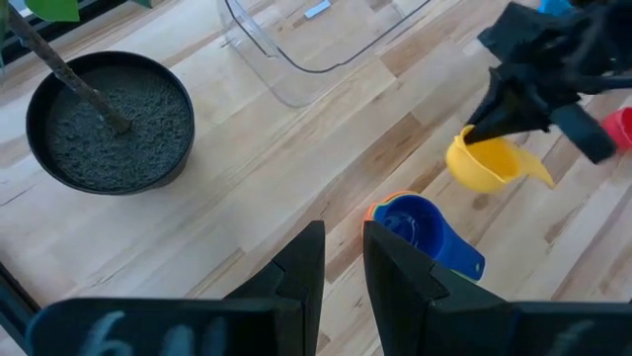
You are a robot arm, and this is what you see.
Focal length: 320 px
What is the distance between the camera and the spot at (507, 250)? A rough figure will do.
42 cm.

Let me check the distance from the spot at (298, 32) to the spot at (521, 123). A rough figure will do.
28 cm.

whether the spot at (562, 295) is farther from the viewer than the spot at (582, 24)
Yes.

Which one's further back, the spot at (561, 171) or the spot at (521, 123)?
The spot at (561, 171).

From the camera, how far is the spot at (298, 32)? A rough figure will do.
42 cm.

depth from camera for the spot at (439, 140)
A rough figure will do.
43 cm.

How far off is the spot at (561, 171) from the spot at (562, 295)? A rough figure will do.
17 cm.

